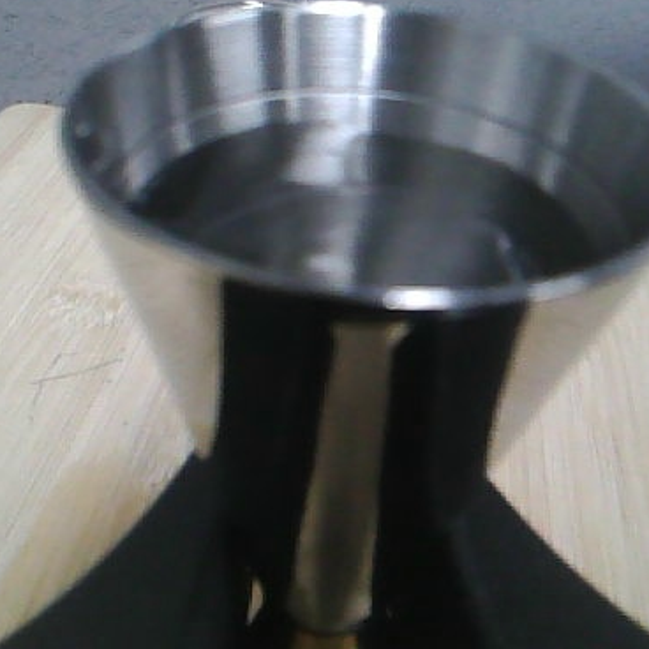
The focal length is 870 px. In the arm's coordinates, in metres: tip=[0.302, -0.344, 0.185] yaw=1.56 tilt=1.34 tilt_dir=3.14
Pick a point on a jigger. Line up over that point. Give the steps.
Jigger: pixel (374, 237)
Spot straight below the gripper: (327, 467)
Error right in the image ≈ 0.003 m
Error up in the image ≈ -0.008 m (as if seen from straight overhead; perspective puts the point's pixel above the landing spot)
Image right, in the arm's axes = (cos(yaw), sin(yaw)) = (cos(1.56), sin(1.56)) = (0.011, 1.000)
Image up, in the arm's axes = (-sin(yaw), cos(yaw)) = (-1.000, 0.011)
Move = error right × image right + error up × image up = 0.003 × (0.011, 1.000) + (-0.008) × (-1.000, 0.011) = (0.008, 0.003) m
Target = tip + move = (0.302, -0.344) + (0.008, 0.003) = (0.310, -0.341) m
Length of the move = √(0.008² + 0.003²) = 0.009 m
Lined up before moving (within 0.02 m)? 0.009 < 0.02, so yes
